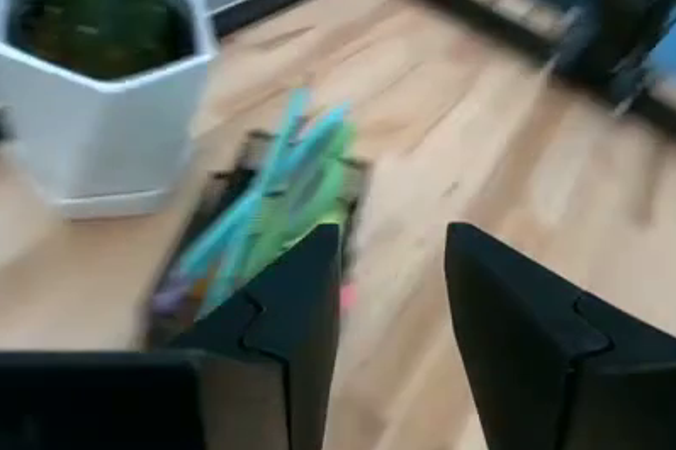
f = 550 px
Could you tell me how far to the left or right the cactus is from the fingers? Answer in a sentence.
The side-to-side move that centers the gripper on the cactus is 0.157 m left.

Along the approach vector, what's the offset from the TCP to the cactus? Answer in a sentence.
The approach depth from the fingertips to the cactus is about 0.246 m.

